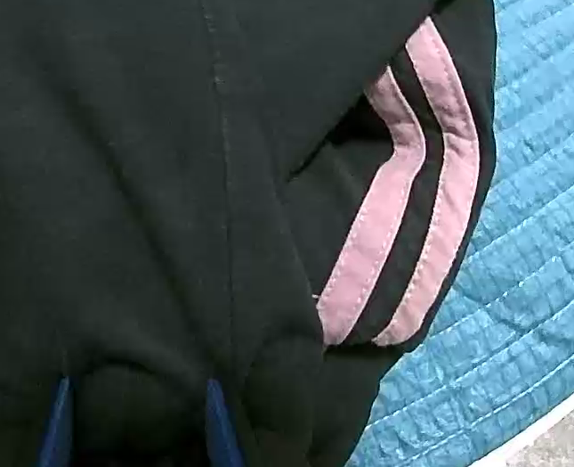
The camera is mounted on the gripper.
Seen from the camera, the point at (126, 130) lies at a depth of 0.114 meters.
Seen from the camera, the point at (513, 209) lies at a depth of 0.244 meters.
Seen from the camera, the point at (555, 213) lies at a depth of 0.241 meters.
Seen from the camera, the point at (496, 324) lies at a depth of 0.234 meters.
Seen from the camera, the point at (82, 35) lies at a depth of 0.112 meters.
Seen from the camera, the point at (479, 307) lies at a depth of 0.237 meters.
